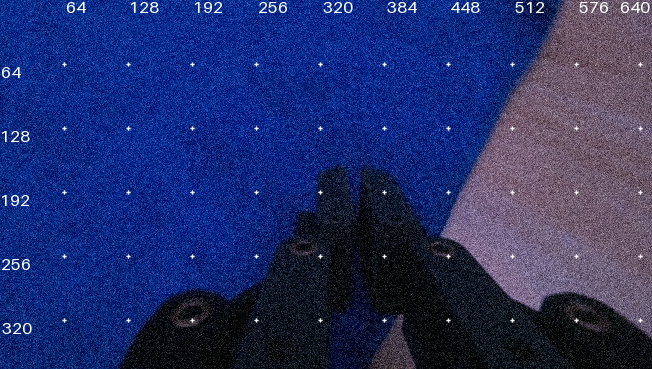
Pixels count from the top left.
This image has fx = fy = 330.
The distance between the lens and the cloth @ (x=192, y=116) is 13.6 cm.
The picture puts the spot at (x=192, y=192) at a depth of 11.5 cm.
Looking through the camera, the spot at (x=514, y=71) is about 14.0 cm away.
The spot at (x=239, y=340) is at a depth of 6.0 cm.
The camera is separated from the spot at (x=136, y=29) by 16.8 cm.
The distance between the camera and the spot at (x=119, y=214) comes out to 11.4 cm.
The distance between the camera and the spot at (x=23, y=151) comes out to 13.4 cm.
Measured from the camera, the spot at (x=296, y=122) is 12.6 cm away.
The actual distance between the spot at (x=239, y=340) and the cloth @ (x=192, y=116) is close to 10.2 cm.
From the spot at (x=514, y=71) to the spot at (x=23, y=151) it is 20.5 cm.
